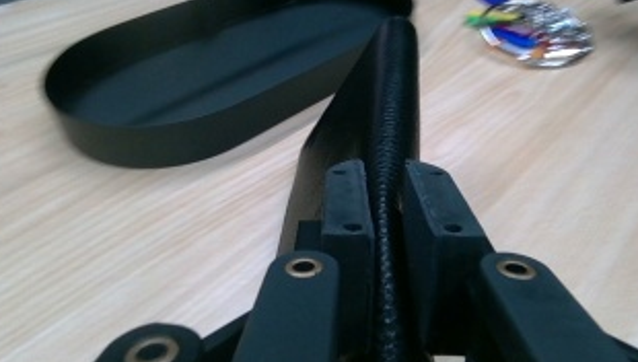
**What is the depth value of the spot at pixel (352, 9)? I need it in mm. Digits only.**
429

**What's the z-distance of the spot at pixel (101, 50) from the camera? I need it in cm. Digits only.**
33.4

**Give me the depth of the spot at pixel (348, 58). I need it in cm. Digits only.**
30.9

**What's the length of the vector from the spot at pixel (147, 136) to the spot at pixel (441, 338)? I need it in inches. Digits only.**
8.4

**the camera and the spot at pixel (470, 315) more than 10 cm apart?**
no

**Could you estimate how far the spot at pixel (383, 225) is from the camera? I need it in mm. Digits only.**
105

